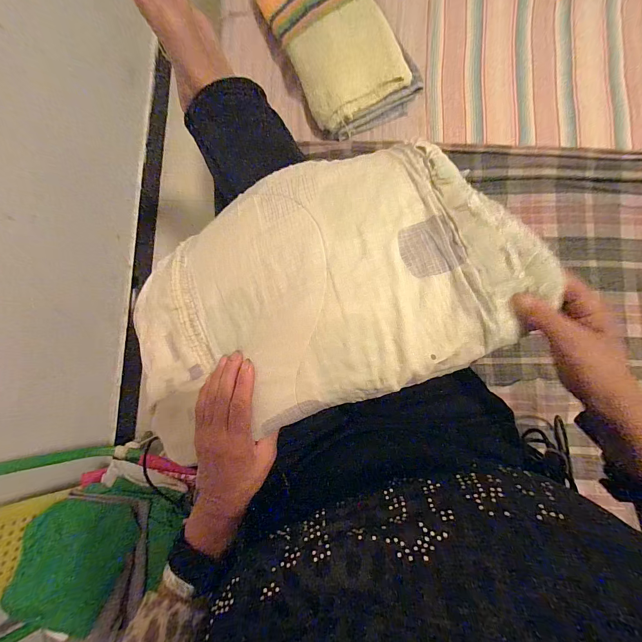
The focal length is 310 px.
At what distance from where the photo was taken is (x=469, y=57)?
54.1 centimetres

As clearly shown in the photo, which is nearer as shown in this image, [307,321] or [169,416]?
[307,321]

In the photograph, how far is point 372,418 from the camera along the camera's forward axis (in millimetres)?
385

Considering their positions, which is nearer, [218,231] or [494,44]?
[218,231]

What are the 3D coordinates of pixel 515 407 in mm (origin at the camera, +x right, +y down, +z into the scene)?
(302, 133, 480)

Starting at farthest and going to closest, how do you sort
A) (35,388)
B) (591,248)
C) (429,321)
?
(35,388)
(591,248)
(429,321)

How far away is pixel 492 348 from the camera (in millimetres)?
279

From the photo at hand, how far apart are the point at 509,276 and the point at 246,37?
712 millimetres

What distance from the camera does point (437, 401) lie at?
0.390m

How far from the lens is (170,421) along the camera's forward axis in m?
0.356

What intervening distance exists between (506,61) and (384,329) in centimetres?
58.3

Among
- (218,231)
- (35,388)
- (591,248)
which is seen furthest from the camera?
(35,388)

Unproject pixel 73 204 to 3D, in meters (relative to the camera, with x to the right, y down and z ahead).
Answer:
(-0.624, -0.295, 0.781)

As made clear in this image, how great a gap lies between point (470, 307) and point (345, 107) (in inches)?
17.09

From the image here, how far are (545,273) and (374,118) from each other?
423 millimetres

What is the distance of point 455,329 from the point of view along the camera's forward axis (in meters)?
0.272

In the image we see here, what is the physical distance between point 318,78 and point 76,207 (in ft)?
2.263

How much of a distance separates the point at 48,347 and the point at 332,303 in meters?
0.792

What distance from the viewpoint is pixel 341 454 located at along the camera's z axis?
363 mm

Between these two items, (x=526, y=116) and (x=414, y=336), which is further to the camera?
(x=526, y=116)

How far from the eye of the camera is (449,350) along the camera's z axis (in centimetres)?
27.5

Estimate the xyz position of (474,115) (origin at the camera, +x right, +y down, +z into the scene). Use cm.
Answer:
(26.4, -35.3, 53.1)

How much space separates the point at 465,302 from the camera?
27.2 cm
